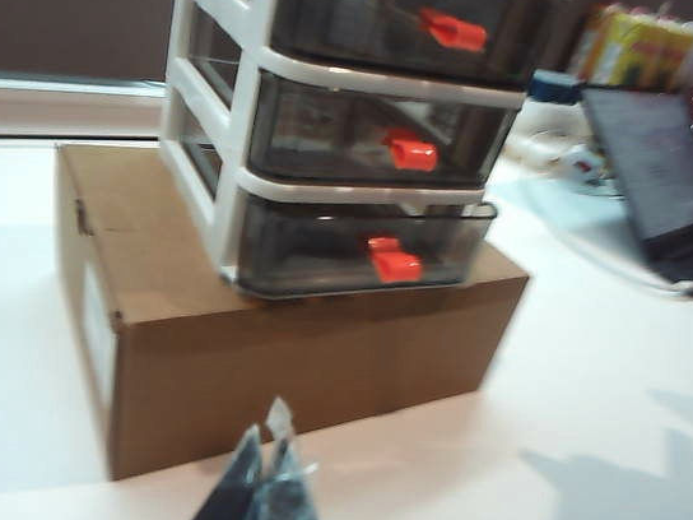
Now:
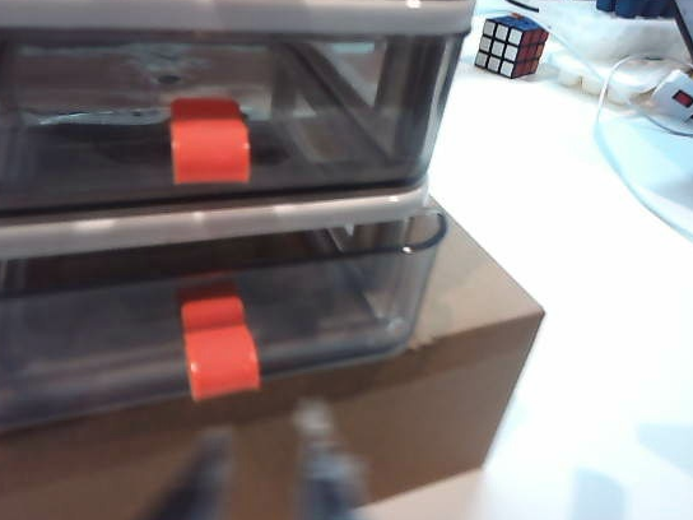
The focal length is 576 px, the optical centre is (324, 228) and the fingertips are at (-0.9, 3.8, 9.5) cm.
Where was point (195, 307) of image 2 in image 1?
[376, 241]
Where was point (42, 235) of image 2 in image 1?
[322, 191]
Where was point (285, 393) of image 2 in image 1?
[398, 304]
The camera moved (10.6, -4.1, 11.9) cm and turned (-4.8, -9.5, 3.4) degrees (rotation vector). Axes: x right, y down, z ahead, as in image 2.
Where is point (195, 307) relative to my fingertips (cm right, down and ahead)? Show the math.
Same point in image 1: (376, 241)
Lens distortion: small
Corrected for the turn = (376, 241) rotated by (4.8, 9.5, -3.4) degrees = (474, 186)
Shift in x = 474 - 195 = 279 px
Pixels from centre = 474 - 324 = 150 px
Depth = (focal length * move right - pixels from centre * move ahead) / shift = (576 * 10.6 - 150 * 11.9) / 279 = (6105.6 - 1785) / 279 = 4320.6 / 279 = 15.5 cm
Right of the camera = (x - centre x) * depth / focal length = (195 - 324) * 15.5 / 576 = -3.5 cm
Down from the camera = (y - centre y) * depth / focal length = (307 - 228) * 15.5 / 576 = 2.1 cm
Offset = (right, down, depth) - fingertips = (-3.5, 2.1, 15.5) - (-0.9, 3.8, 9.5) = (-2.6, -1.7, 6.0) cm
Between the fingers? no
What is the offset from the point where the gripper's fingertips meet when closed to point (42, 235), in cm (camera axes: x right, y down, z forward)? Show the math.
Same point in image 1: (322, 191)
Lens distortion: small
Corrected for the turn = (322, 191) rotated by (4.8, 9.5, -3.4) degrees = (415, 139)
Shift in x = 415 - 42 = 373 px
Pixels from centre = 415 - 324 = 91 px
Depth = (focal length * move right - pixels from centre * move ahead) / shift = (576 * 10.6 - 91 * 11.9) / 373 = (6105.6 - 1082.9) / 373 = 5022.7 / 373 = 13.5 cm
Right of the camera = (x - centre x) * depth / focal length = (42 - 324) * 13.5 / 576 = -6.6 cm
Down from the camera = (y - centre y) * depth / focal length = (235 - 228) * 13.5 / 576 = 0.2 cm
Offset = (right, down, depth) - fingertips = (-6.6, 0.2, 13.5) - (-0.9, 3.8, 9.5) = (-5.7, -3.6, 4.0) cm
Between the fingers? no
